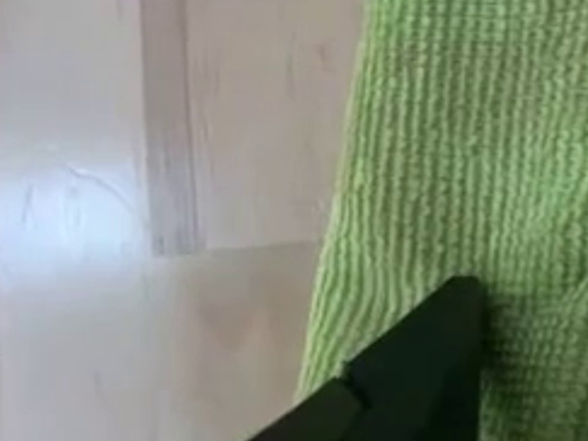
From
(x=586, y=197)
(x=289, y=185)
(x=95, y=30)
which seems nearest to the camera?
(x=586, y=197)

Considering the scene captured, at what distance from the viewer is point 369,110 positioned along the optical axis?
10.9 cm

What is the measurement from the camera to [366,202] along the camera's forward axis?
0.361 ft

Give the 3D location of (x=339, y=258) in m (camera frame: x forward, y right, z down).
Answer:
(0.113, 0.007, 0.005)

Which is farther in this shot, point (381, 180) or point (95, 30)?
point (95, 30)

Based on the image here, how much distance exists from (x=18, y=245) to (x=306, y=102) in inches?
2.94

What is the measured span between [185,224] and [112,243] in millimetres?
18

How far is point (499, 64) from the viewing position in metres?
0.099

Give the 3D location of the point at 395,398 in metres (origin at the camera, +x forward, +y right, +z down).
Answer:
(0.071, 0.009, 0.016)

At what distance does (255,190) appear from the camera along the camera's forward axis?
0.140 meters

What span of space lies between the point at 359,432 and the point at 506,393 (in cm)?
3.9

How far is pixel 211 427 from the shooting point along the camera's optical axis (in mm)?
146

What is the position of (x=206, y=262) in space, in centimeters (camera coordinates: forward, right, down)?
(14.7, -1.4, 0.7)

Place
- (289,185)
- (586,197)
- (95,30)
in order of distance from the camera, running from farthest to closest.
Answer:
(95,30)
(289,185)
(586,197)

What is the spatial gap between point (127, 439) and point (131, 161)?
0.051 meters

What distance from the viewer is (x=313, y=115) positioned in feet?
0.435

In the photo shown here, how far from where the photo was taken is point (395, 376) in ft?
0.248

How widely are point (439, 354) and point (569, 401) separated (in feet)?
0.080

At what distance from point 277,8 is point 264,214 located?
35mm

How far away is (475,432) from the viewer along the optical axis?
0.093 m

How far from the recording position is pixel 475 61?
10.1 cm

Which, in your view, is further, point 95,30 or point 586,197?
point 95,30
